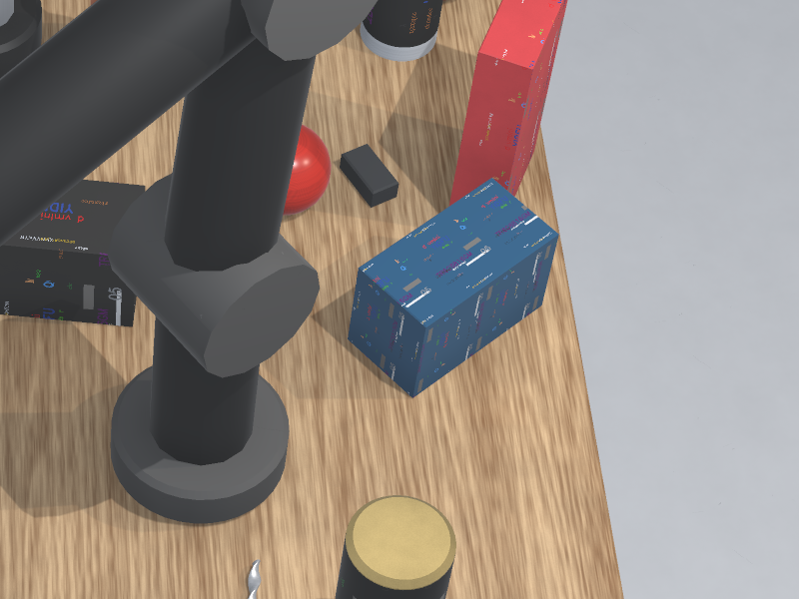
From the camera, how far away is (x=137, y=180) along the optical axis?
1.875 m

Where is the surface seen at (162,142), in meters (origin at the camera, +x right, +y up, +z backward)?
(-0.170, 0.113, -1.900)

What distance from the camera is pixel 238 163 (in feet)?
4.828

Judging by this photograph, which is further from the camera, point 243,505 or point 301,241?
point 301,241

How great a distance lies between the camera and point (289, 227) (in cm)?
186.4

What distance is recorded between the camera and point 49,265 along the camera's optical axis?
5.725 ft

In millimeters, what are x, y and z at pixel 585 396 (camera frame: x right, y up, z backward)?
(126, -66, -1799)

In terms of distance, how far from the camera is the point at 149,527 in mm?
1697

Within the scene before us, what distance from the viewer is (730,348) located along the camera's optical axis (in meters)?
3.018

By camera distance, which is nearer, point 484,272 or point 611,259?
point 484,272

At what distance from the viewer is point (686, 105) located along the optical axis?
3246mm

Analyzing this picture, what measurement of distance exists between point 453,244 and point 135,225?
27.8 centimetres

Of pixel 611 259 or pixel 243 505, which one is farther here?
pixel 611 259

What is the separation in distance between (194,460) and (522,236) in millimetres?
273

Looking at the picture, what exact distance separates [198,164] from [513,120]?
35.5 centimetres

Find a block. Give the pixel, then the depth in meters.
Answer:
(369, 175), 1.878 meters

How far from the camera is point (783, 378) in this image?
9.840ft

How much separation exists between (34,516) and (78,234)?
18.9 cm
